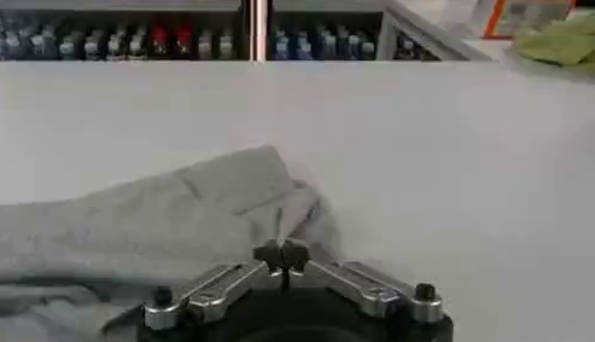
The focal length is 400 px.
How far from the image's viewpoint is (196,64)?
0.55 metres

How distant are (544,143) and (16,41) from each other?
139.0 cm

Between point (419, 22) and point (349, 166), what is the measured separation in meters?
0.65

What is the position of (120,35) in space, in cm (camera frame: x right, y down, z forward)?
(-59.7, -45.4, 129.8)

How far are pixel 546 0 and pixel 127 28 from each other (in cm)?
122.9

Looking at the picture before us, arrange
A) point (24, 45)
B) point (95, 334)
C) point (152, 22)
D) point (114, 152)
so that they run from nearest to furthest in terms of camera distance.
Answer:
1. point (95, 334)
2. point (114, 152)
3. point (24, 45)
4. point (152, 22)

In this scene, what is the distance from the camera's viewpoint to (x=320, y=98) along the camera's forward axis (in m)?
0.48

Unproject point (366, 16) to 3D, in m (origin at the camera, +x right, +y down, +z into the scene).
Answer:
(0.249, -0.564, 1.474)

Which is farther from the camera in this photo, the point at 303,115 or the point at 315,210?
the point at 303,115

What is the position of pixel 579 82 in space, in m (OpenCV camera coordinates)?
(0.405, -0.127, 0.596)

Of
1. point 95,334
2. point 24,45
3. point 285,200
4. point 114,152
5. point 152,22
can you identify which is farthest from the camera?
point 152,22

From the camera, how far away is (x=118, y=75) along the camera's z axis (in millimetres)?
495

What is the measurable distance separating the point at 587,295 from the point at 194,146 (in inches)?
12.50

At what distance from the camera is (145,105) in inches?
17.10

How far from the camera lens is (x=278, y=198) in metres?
0.31

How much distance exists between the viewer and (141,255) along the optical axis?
247mm

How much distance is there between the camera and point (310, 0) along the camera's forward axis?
1.22 m

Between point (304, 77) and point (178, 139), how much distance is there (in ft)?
0.71

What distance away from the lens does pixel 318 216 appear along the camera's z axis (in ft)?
1.01

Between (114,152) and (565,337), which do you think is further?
(114,152)

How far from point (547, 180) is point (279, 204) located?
0.25 metres

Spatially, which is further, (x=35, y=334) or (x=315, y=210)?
(x=315, y=210)

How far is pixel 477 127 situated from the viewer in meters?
0.45
